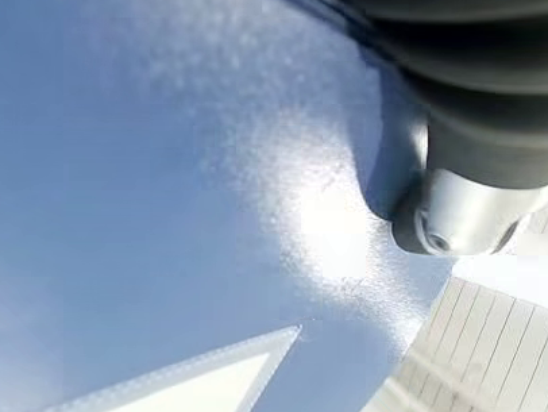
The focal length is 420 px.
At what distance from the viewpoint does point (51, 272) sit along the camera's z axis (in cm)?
6.3

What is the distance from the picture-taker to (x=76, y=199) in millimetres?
60

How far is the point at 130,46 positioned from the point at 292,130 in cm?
3.1

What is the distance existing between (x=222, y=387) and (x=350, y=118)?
7.2 cm

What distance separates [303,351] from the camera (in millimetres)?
123

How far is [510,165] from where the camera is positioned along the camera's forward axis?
0.080 metres

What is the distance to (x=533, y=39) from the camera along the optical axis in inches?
2.43

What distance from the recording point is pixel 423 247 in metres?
0.109

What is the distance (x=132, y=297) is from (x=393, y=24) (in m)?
0.066

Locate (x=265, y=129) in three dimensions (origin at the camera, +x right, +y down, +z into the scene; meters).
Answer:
(-0.001, -0.013, 0.071)

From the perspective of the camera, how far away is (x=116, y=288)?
7.2 centimetres

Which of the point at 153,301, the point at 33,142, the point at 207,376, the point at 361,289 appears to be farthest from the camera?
the point at 361,289

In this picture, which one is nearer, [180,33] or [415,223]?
[180,33]

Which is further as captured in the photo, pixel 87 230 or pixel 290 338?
pixel 290 338

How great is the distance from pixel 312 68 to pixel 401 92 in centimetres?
2.4

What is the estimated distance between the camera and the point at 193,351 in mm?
93

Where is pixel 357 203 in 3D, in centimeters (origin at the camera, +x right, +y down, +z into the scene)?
(1.9, -0.1, 9.7)

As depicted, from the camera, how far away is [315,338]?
4.81 inches

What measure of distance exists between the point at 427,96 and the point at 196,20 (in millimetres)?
47

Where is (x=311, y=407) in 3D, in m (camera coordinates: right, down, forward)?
(0.013, 0.069, 0.148)

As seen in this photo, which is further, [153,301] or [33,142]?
[153,301]

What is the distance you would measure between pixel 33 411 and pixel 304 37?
7.9 cm

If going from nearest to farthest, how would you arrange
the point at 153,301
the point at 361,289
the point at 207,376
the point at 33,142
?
the point at 33,142, the point at 153,301, the point at 207,376, the point at 361,289
